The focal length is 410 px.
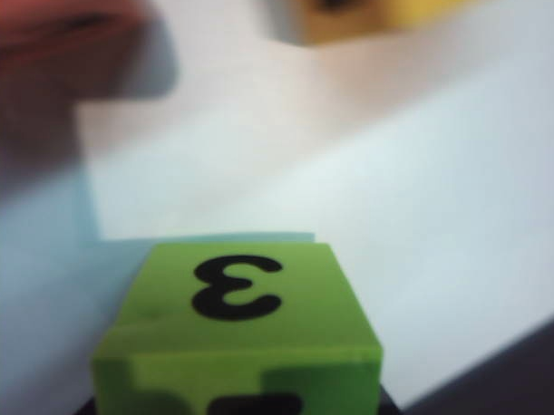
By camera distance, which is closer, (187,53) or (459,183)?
(187,53)

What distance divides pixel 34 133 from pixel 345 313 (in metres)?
0.084

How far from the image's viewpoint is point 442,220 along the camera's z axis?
0.136m

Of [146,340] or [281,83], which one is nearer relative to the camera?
[146,340]

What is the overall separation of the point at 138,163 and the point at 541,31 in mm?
125

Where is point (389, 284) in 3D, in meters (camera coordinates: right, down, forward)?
(0.038, 0.027, 0.140)

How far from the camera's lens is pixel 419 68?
0.118 meters

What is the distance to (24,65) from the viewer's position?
0.096 meters

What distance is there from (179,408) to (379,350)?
0.036m

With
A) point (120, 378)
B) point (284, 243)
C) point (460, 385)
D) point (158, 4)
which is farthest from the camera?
point (460, 385)

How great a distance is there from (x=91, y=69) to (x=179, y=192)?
0.119 ft

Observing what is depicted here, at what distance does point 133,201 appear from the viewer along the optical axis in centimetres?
11.1

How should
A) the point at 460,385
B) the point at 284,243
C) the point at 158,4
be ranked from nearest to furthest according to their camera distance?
the point at 158,4 < the point at 284,243 < the point at 460,385

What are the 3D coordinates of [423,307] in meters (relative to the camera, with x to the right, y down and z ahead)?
(0.053, 0.036, 0.146)

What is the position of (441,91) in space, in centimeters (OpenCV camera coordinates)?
(4.9, -3.5, 12.2)

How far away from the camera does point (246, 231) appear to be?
0.399 ft

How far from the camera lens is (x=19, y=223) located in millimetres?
107

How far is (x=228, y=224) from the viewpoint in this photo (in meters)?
0.120

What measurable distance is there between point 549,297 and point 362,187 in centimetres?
9.7

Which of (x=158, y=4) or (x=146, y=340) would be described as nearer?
(x=146, y=340)

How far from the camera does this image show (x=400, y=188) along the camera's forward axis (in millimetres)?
129

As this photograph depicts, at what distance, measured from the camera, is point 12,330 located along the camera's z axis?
115 millimetres

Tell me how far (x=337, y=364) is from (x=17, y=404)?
10.4 centimetres
